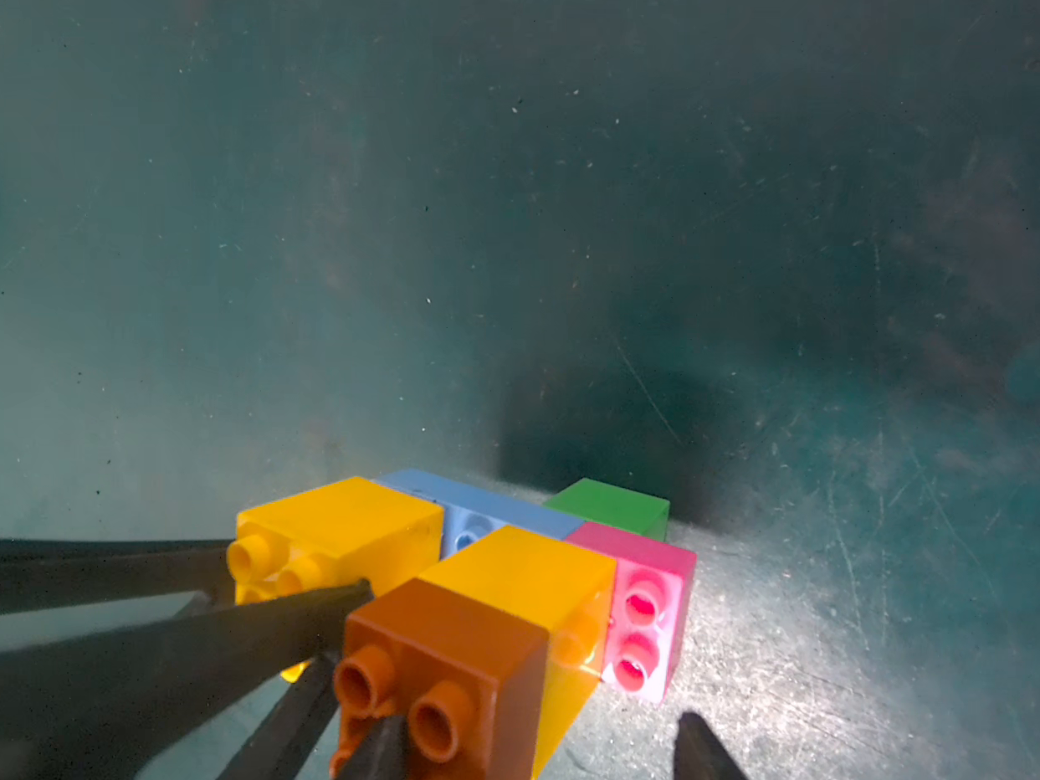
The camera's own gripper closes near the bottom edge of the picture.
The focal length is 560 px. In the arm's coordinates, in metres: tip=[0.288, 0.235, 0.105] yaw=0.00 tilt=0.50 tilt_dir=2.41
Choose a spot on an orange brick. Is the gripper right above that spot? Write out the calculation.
Orange brick: at (448, 676)
Going straight down, the gripper lands at: (525, 754)
Gap right in the image ≈ -0.007 m
Gap up in the image ≈ 0.018 m
Image right, in the arm's axes = (cos(yaw), sin(yaw)) = (cos(0.00), sin(0.00)) = (1.000, 0.000)
Image up, in the arm's axes = (-sin(yaw), cos(yaw)) = (0.000, 1.000)
Move = gap right * image right + gap up * image up = -0.007 * (1.000, 0.000) + 0.018 * (0.000, 1.000) = (-0.007, 0.018) m
Goal = tip + move = (0.288, 0.235) + (-0.007, 0.018) = (0.281, 0.253) m
Distance to move = sqrt((-0.007)^2 + 0.018^2) = 0.019 m
Lined up (within 0.02 m)? 0.019 < 0.02, so yes
